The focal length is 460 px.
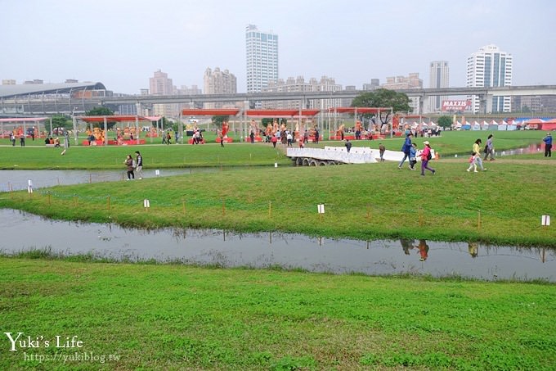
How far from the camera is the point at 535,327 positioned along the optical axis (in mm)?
8898

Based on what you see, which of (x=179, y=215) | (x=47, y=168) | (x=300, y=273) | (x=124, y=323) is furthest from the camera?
(x=47, y=168)

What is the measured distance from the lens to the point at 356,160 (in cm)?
3862

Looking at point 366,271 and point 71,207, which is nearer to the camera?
point 366,271

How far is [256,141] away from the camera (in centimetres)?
6988

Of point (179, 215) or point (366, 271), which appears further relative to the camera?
point (179, 215)

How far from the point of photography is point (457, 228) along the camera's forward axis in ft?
66.1

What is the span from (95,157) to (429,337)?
164ft

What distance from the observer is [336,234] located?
20219 mm

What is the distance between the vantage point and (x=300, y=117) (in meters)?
64.0

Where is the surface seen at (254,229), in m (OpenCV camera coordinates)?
(-1.08, 2.06, 21.55)

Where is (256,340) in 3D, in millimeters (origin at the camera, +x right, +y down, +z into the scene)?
(-392, 2793, 8367)

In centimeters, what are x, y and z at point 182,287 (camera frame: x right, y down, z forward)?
(-240, 257, 1165)

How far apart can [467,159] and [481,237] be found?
19.5 meters

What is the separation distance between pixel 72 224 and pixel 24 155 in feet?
122

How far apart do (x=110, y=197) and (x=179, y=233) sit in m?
8.49

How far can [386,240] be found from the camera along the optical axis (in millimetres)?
19547

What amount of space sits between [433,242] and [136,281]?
40.3 feet

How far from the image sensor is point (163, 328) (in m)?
8.80

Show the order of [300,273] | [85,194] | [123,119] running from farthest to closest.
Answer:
[123,119] > [85,194] > [300,273]

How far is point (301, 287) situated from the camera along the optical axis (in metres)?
11.8

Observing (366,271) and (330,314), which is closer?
(330,314)

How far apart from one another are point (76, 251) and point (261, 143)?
45.5 meters
